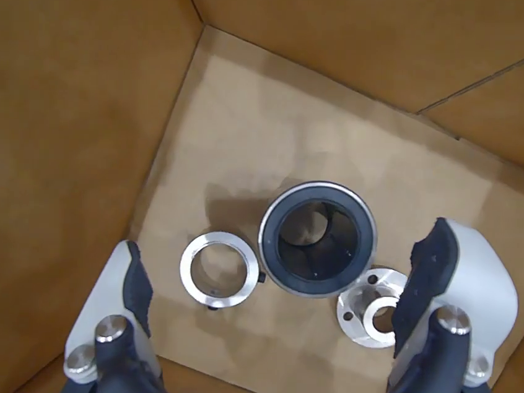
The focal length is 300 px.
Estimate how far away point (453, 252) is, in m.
0.083
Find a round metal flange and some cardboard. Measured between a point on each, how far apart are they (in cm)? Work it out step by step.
Round metal flange: at (380, 286), depth ~ 19.0 cm
Cardboard: at (256, 123), depth ~ 18.5 cm
Difference in the image plane ~ 13.1 cm
Depth difference = 19.0 - 18.5 = 0.5 cm
Distance = sqrt(difference in the image plane**2 + depth difference**2) = sqrt(13.1**2 + 0.5**2) = 13.1 cm
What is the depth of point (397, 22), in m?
0.109
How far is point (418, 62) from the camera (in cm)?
12.9
